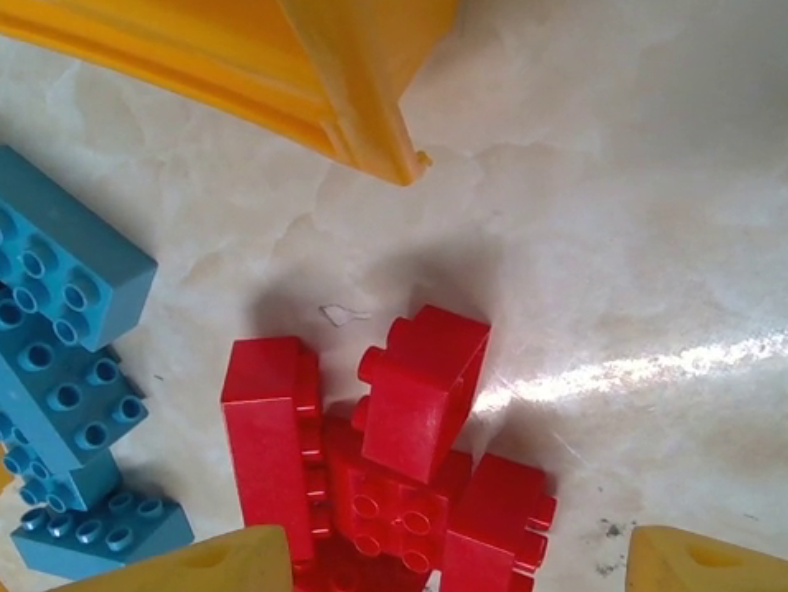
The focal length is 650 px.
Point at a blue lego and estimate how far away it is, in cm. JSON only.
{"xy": [32, 238], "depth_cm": 19.3}
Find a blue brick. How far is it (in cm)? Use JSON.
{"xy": [68, 396], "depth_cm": 21.8}
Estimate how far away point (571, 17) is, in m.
0.132
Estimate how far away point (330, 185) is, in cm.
17.1
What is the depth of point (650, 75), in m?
0.132
